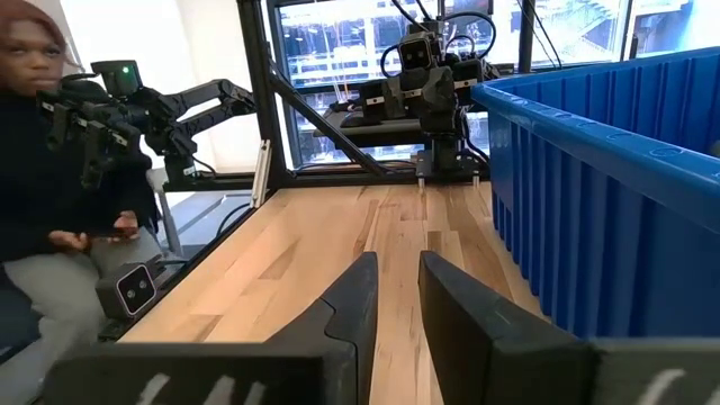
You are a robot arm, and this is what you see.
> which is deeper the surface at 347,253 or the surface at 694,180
The surface at 347,253.
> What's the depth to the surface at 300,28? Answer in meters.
1.130 meters.
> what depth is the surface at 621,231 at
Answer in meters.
0.193 meters.
